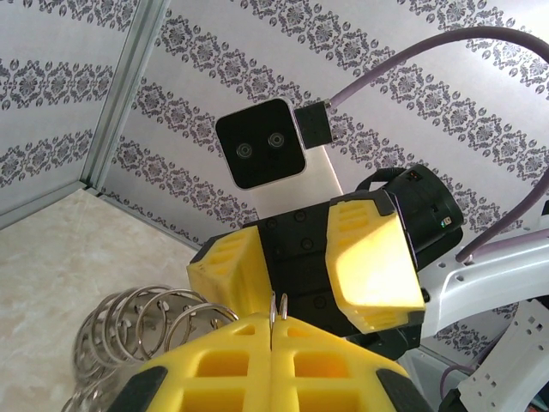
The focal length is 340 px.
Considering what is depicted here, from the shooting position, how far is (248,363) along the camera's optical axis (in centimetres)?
6.9

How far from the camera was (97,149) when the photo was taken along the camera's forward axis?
0.708 m

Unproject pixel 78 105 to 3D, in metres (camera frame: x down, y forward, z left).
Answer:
(-0.183, 0.590, 0.336)

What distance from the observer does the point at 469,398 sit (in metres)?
0.461

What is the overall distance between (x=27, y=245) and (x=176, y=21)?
0.461 metres

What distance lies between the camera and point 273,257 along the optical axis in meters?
0.181

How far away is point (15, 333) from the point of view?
0.383m

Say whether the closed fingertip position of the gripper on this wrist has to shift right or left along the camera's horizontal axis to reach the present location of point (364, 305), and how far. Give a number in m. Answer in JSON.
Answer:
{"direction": "right", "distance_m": 0.027}

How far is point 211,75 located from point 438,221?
1.803ft

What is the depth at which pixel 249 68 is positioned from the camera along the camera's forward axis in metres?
0.640

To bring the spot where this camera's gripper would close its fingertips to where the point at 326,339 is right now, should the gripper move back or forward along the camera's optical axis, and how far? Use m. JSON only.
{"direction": "back", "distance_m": 0.018}

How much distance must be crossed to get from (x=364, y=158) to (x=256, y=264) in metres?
0.578

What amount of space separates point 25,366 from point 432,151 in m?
0.715

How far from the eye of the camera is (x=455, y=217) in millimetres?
230

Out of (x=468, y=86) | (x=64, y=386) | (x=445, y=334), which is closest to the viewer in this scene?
(x=64, y=386)

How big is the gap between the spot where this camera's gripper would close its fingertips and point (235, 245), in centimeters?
5.8

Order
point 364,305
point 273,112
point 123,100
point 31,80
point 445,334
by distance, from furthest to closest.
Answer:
point 445,334 → point 123,100 → point 31,80 → point 273,112 → point 364,305

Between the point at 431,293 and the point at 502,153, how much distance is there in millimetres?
515

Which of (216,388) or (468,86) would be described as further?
(468,86)

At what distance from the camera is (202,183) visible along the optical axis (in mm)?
738

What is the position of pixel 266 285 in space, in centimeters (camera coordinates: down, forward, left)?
(3.6, 15.7, 0.1)

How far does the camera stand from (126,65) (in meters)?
0.642

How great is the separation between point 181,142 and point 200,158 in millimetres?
51

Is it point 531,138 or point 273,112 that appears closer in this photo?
point 273,112

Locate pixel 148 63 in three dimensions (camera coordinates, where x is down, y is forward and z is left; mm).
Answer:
(-284, 657, 235)

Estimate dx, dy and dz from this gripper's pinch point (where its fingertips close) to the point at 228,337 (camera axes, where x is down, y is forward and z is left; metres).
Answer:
(-0.005, -0.017, 0.010)

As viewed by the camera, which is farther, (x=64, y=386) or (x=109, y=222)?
(x=109, y=222)
